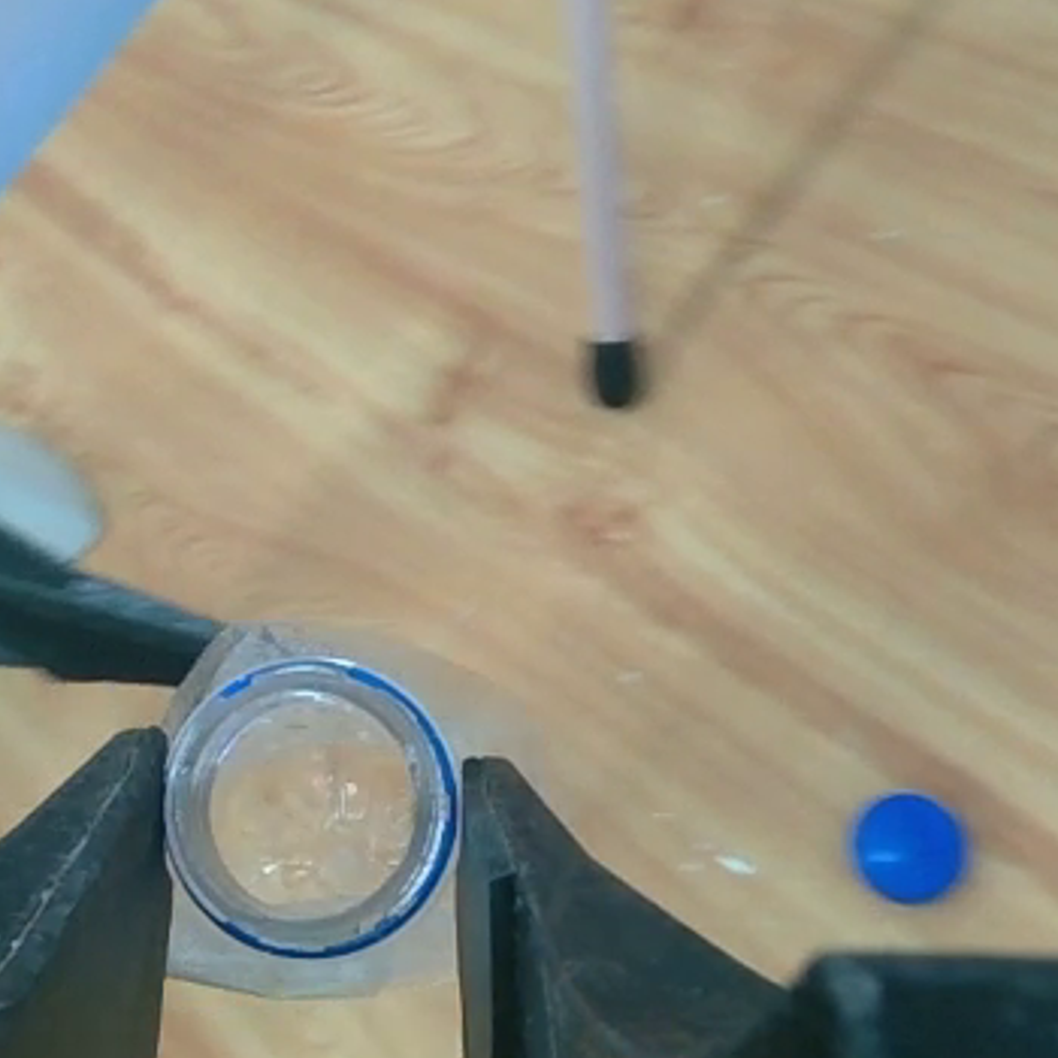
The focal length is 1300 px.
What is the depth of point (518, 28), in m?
0.551
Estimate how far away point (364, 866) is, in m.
0.134
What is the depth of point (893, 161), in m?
0.446
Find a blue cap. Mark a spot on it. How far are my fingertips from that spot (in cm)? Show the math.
Where the fingertips would meet: at (315, 769), depth ≈ 14.9 cm
Blue cap: at (911, 838), depth ≈ 35.5 cm
Ahead = object depth - fingertip depth = 35.5 - 14.9 = 20.6 cm
Right of the fingertips ≈ 15.5 cm
Down from the fingertips ≈ 4.4 cm
Straight-line distance = sqrt(ahead^2 + right^2 + down^2) = sqrt(20.6^2 + 15.5^2 + 4.4^2) = 26.2 cm
